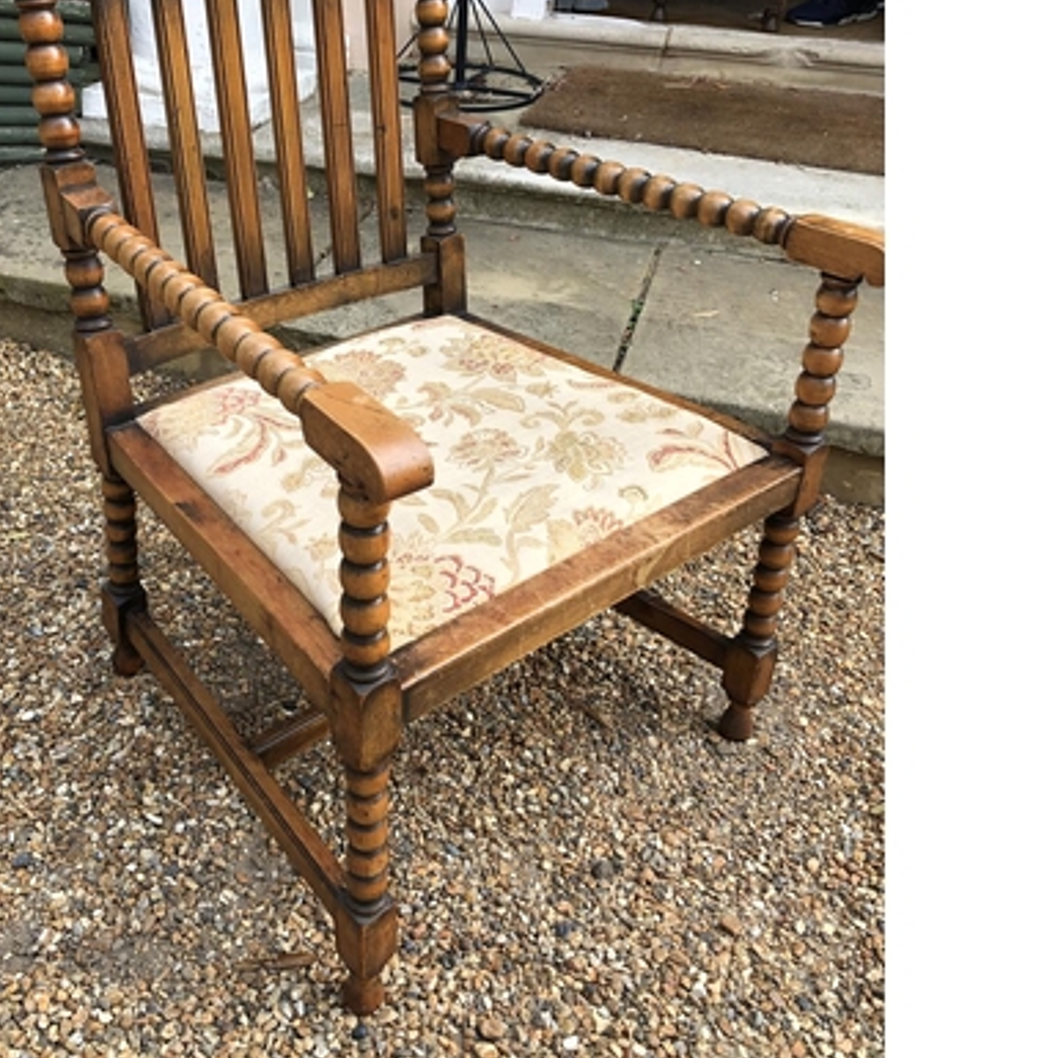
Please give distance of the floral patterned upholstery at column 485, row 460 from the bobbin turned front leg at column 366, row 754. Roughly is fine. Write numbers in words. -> Thirty-five centimetres
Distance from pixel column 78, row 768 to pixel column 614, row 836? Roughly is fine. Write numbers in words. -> Sixty-four centimetres
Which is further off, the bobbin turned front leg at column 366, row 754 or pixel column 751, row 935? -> Pixel column 751, row 935
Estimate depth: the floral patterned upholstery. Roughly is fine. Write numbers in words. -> One hundred fifty-nine centimetres
